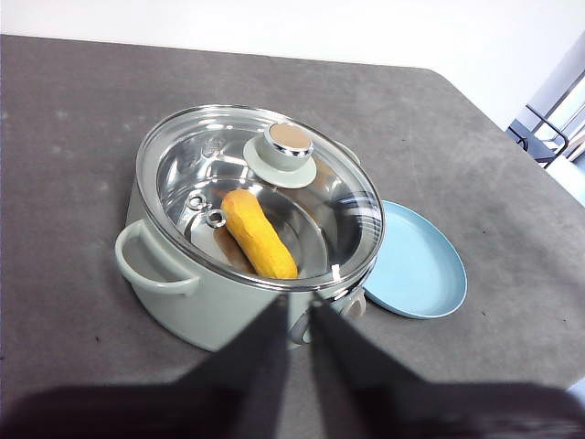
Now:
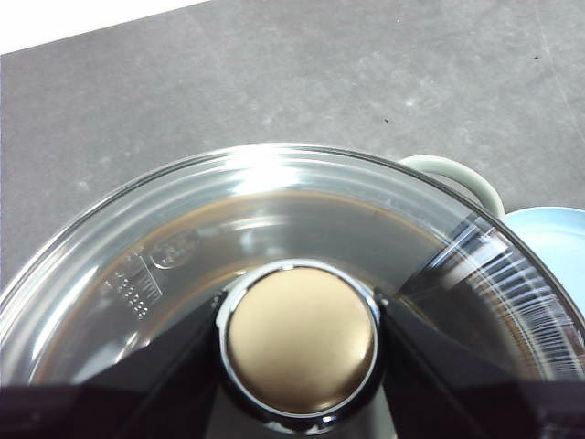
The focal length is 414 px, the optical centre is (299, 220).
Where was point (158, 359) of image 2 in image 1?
on the gripper
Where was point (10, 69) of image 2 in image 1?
[76, 48]
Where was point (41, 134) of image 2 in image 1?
[99, 92]
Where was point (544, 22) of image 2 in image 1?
[412, 124]
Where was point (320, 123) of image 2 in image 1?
hidden
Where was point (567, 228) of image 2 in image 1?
[397, 217]
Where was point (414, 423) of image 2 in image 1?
on the gripper
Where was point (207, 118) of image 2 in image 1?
hidden
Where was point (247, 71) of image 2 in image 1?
[234, 97]
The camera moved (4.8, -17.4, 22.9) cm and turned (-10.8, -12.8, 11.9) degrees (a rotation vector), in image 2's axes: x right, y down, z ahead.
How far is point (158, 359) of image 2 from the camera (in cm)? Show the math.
In image 1: it moves with the camera, so can't triangulate
Depth ≈ 8.8 cm
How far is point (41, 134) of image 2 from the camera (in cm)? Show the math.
In image 1: (99, 92)
Lens distortion: small
Without the rotation = (99, 92) rotated by (10.8, 12.8, -11.9) degrees = (165, 51)
Shift in x = 165 - 41 = 124 px
Pixels from centre = 165 - 299 = -134 px
Depth = (focal length × move right - pixels from centre × move ahead) / shift = (414 × 4.8 - (-134) × 22.9) / 124 = (1987.2 - (-3068.6)) / 124 = 5055.8 / 124 = 40.8 cm
